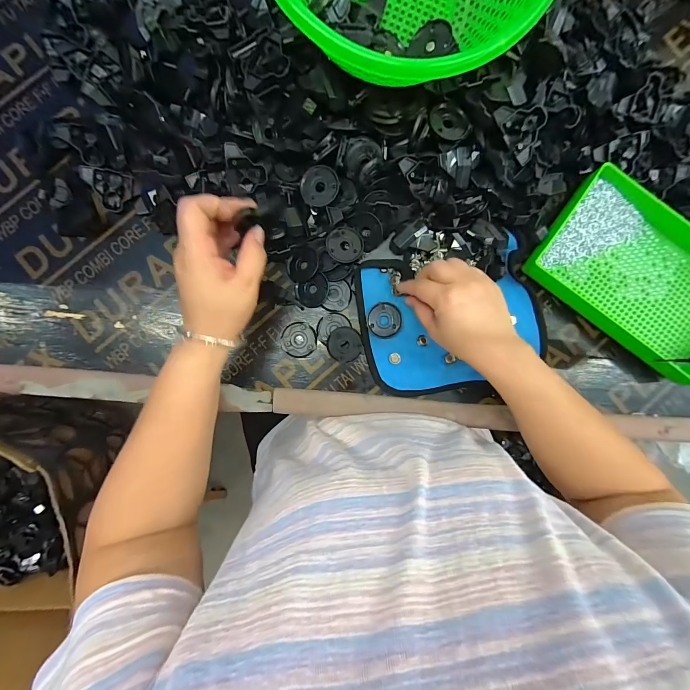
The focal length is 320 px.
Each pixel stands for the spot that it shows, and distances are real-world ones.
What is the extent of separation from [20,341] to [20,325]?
0.018 m

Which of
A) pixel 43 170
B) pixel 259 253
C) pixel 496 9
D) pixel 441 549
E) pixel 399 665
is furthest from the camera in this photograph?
pixel 43 170

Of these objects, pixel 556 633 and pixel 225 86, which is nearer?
pixel 556 633

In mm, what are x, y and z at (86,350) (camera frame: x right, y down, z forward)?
(-305, 6, 379)

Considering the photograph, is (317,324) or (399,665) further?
(317,324)

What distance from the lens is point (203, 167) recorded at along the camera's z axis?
359mm

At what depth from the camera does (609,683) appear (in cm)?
15.3

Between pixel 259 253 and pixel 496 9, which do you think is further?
pixel 496 9

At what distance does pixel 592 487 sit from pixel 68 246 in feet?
2.045

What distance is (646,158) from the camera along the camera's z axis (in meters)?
0.382

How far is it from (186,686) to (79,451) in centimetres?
34.3

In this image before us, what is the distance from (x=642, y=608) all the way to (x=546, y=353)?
26.7 centimetres

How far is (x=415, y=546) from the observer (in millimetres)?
210

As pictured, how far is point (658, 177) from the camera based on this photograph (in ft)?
1.273

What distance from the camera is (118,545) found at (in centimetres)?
25.9

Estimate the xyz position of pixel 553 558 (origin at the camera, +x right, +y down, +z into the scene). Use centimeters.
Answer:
(12.9, 13.2, 20.0)

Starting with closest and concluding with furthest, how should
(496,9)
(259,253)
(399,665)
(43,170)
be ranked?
(399,665)
(259,253)
(496,9)
(43,170)

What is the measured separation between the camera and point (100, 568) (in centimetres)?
25.3

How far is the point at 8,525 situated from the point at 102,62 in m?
0.706

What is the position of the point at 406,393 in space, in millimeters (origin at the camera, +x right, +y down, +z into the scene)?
(75, 59, 392)

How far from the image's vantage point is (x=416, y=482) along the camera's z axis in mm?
256

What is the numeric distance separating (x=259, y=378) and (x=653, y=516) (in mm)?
387

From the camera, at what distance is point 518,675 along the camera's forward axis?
0.159m
